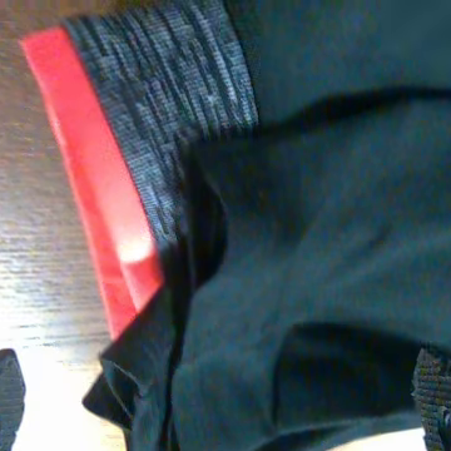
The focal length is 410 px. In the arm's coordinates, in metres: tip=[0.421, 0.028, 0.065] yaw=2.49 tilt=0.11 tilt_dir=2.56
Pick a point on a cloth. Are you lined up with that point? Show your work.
Cloth: pixel (416, 187)
Going straight down, the gripper lands at: (199, 230)
Error right in the picture ≈ 0.077 m
Error up in the picture ≈ 0.022 m
Picture right, in the arm's axes = (cos(yaw), sin(yaw)) = (cos(2.49), sin(2.49)) = (-0.795, 0.606)
Picture up, in the arm's axes = (-sin(yaw), cos(yaw)) = (-0.606, -0.795)
Move = error right × picture right + error up × picture up = 0.077 × (-0.795, 0.606) + 0.022 × (-0.606, -0.795) = (-0.075, 0.029) m
Target = tip + move = (0.421, 0.028) + (-0.075, 0.029) = (0.346, 0.057) m
Distance to move = √((-0.075)² + 0.029²) = 0.080 m
Lined up (within 0.02 m)? 0.080 ≥ 0.02, so no
